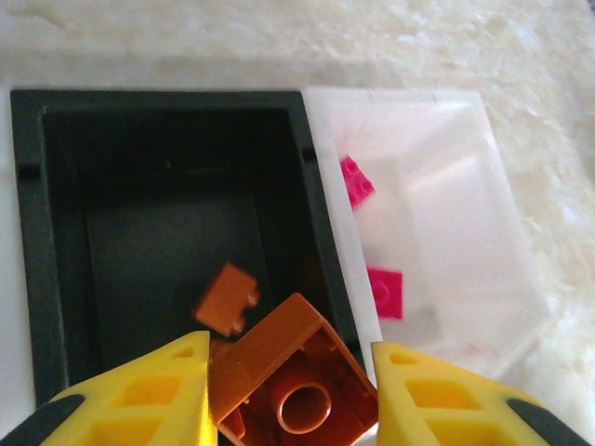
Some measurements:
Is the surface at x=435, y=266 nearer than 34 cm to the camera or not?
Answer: Yes.
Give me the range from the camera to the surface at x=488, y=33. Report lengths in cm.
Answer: 36.9
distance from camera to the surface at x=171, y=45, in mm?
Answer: 247
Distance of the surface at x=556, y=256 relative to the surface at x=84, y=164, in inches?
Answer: 14.9
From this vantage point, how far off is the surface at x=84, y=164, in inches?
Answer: 7.2
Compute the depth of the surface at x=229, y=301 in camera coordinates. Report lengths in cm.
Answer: 19.0
